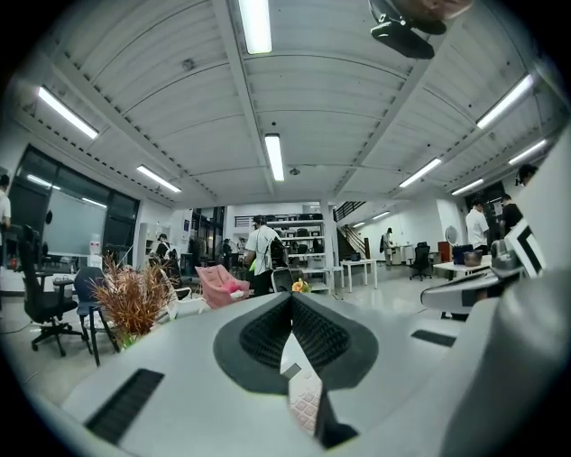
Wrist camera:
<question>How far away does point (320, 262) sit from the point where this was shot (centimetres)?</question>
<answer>Looks like 342.6 cm.</answer>
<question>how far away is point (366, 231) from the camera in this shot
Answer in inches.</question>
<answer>190.1 in from the camera.</answer>
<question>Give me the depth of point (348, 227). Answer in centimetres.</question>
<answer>485.8 cm.</answer>
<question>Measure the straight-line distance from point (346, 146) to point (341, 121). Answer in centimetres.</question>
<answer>That's roughly 59.2 cm.</answer>
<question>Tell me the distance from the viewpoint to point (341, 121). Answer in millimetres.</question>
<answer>Approximately 1619 mm.</answer>
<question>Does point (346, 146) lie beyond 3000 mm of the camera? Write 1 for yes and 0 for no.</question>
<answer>0</answer>
